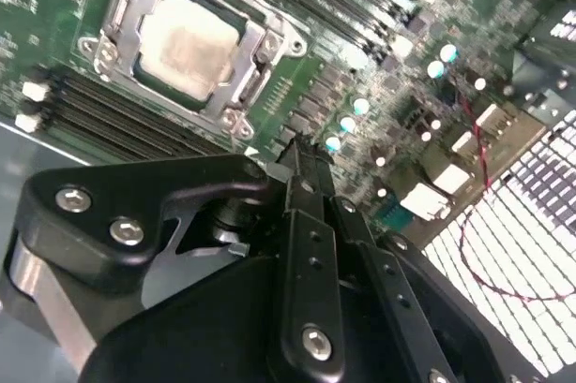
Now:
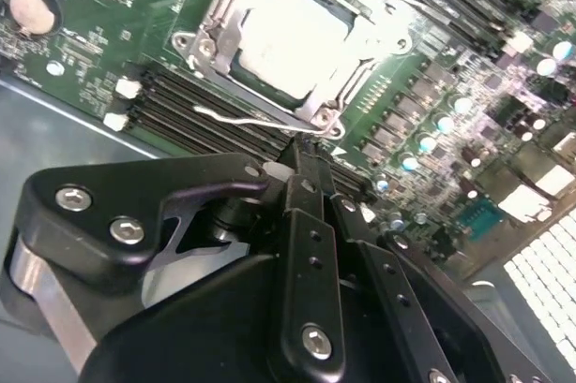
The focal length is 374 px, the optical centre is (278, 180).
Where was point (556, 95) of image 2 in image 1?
[448, 95]
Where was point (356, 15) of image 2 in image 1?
[246, 20]
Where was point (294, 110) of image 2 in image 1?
[198, 111]
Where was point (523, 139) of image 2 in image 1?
[423, 138]
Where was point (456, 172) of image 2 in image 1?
[368, 171]
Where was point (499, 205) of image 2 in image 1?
[401, 203]
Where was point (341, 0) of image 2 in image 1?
[229, 6]
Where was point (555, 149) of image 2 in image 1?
[454, 148]
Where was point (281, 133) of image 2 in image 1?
[192, 133]
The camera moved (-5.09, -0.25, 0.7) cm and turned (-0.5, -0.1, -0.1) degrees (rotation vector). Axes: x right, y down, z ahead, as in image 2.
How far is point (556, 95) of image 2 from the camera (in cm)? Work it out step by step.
Same point in image 1: (448, 95)
Lens distortion: small
Without the rotation = (448, 95) rotated by (0.5, 0.1, 0.1) degrees = (449, 92)
Disparity in x = 449 - 556 = -107 px
Pixels from centre = 449 - 278 = 171 px
Depth = (focal length × move right - pixels from centre × move ahead) / disparity = (374 × (-5.09) - 171 × 0.7) / (-107) = (-1903.66 - 119.7) / (-107) = -2023.36 / (-107) = 18.9 cm
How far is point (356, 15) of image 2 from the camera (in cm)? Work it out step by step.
Same point in image 1: (246, 20)
Lens distortion: small
Without the rotation = (246, 20) rotated by (0.5, 0.1, 0.1) degrees = (247, 16)
Disparity in x = 247 - 356 = -109 px
Pixels from centre = 247 - 278 = -31 px
Depth = (focal length × move right - pixels from centre × move ahead) / disparity = (374 × (-5.09) - (-31) × 0.7) / (-109) = (-1903.66 - (-21.7)) / (-109) = -1881.96 / (-109) = 17.3 cm
